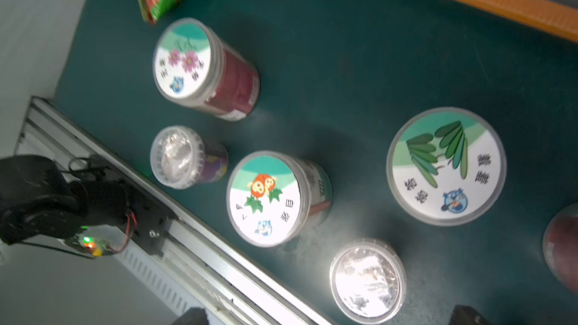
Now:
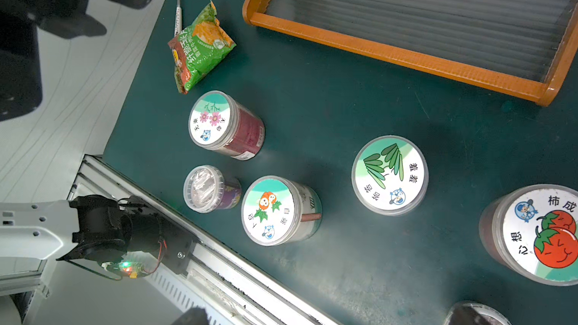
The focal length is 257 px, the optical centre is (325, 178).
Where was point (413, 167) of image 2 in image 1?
[483, 159]
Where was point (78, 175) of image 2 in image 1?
[26, 121]
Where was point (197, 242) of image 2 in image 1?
[174, 219]
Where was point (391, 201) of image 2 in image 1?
[444, 207]
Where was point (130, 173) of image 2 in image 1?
[88, 124]
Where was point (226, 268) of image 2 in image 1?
[210, 253]
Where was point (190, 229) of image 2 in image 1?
[164, 202]
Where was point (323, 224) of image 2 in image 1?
[332, 212]
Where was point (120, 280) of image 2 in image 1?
[86, 256]
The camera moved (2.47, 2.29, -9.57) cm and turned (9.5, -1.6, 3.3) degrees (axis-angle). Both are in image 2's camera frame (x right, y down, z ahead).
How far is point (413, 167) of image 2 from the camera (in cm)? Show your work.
In image 1: (483, 159)
Lens distortion: small
Corrected for the turn = (483, 159) rotated by (-9.5, 1.6, -3.3) degrees = (493, 192)
Disparity in x = 493 - 413 = 80 px
Pixels from centre = 493 - 325 = 168 px
Depth = (focal length · move right - pixels from centre · move ahead) / disparity = (257 · 2.47 - 168 · (-9.57)) / 80 = (634.79 - (-1607.76)) / 80 = 2242.55 / 80 = 28.0 cm
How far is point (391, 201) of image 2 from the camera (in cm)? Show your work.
In image 1: (444, 207)
Lens distortion: small
Corrected for the turn = (444, 207) rotated by (-9.5, 1.6, -3.3) degrees = (460, 245)
Disparity in x = 460 - 391 = 69 px
Pixels from centre = 460 - 325 = 135 px
Depth = (focal length · move right - pixels from centre · move ahead) / disparity = (257 · 2.47 - 135 · (-9.57)) / 69 = (634.79 - (-1291.95)) / 69 = 1926.74 / 69 = 27.9 cm
